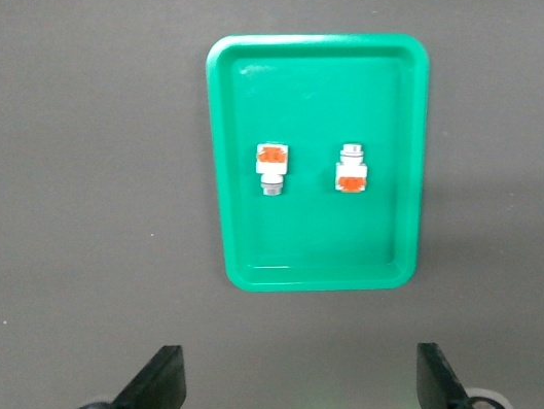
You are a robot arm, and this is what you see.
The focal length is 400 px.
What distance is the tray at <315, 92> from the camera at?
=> 50.8 centimeters
